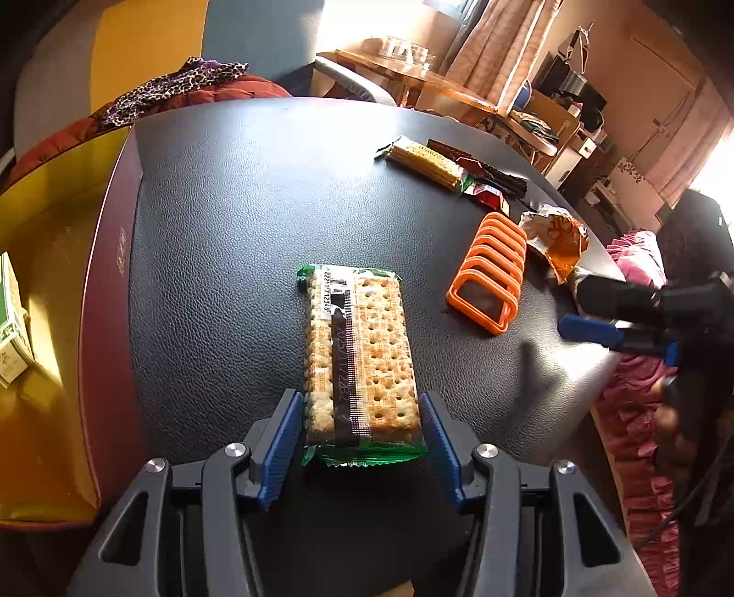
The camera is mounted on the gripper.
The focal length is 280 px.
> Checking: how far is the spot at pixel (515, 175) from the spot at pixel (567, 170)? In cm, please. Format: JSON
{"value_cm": 186.4}
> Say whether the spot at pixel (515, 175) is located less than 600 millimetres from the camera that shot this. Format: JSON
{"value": true}
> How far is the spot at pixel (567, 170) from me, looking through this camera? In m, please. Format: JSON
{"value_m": 1.466}
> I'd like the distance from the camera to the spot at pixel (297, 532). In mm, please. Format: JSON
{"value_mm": 98}
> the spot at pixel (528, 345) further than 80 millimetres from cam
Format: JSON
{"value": true}
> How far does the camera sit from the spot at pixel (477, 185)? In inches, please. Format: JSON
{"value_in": 11.6}
